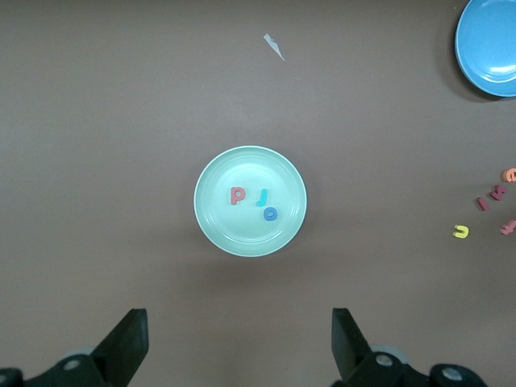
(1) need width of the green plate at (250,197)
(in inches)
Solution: Just about 7.7 in.
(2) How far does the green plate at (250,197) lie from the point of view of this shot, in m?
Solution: Maybe 0.564 m.
